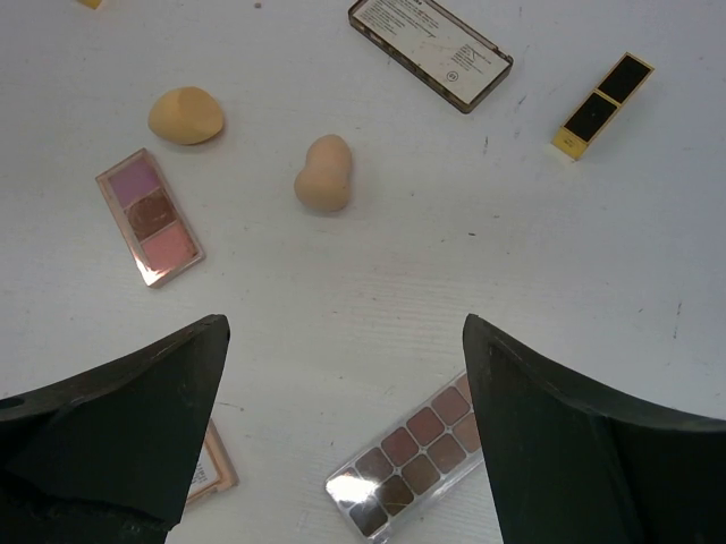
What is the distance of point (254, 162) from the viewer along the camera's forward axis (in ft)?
1.129

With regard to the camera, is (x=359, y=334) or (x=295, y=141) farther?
(x=295, y=141)

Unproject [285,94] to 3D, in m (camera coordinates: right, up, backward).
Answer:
(-0.062, 0.147, -0.353)

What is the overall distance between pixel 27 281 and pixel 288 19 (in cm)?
29.9

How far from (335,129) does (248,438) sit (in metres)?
0.234

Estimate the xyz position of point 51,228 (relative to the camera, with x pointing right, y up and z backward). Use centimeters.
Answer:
(-25.1, 4.0, -35.3)

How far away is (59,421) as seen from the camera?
0.068 metres

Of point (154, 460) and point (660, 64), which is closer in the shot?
point (154, 460)

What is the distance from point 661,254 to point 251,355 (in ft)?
0.948

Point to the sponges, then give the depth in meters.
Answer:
[326,172], 0.300 meters

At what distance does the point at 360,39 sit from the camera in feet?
1.168

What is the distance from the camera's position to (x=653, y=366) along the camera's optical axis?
0.925 feet

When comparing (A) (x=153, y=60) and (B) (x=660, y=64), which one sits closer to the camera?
(B) (x=660, y=64)

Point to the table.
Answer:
(374, 307)

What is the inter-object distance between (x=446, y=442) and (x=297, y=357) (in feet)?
0.373

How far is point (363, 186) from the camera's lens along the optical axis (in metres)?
0.330

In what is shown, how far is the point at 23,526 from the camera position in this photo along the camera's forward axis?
65 millimetres

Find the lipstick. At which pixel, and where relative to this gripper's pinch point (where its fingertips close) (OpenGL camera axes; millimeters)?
(601, 104), offset (168, 135, -149)

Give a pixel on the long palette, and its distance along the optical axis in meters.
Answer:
(414, 455), 0.283 meters

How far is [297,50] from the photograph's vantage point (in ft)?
1.183

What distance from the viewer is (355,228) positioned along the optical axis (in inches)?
12.75
